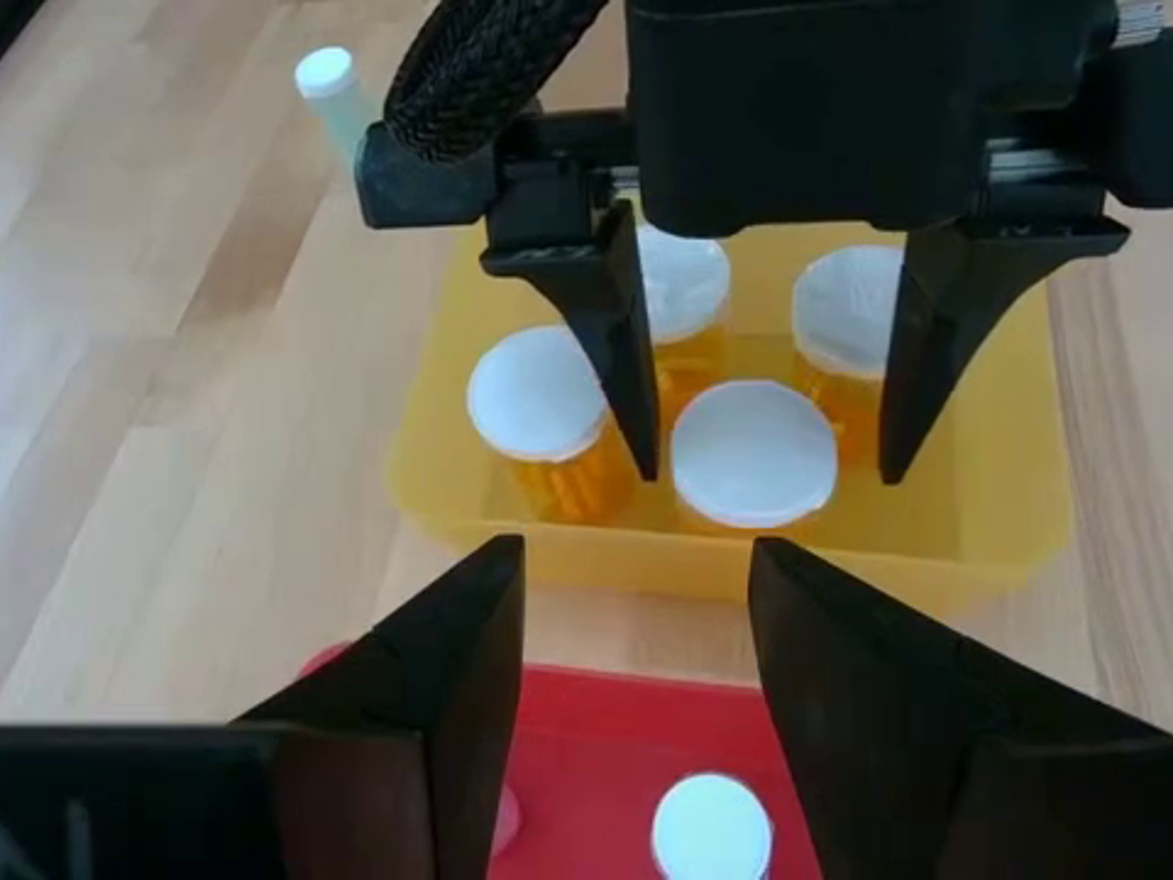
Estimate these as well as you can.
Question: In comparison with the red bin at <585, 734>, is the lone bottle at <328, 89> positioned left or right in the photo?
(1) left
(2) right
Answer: 1

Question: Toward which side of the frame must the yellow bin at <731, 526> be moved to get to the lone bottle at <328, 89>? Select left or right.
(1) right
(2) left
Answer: 2

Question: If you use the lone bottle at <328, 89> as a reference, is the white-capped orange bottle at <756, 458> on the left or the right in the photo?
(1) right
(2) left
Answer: 1

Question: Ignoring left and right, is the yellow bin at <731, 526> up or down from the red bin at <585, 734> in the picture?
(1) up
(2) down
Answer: 1

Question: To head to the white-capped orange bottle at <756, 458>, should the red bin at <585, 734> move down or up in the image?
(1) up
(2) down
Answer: 1

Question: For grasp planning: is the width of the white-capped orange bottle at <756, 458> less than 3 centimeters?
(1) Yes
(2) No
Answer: 2

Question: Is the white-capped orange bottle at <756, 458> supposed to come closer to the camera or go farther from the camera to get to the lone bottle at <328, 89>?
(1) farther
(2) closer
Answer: 1

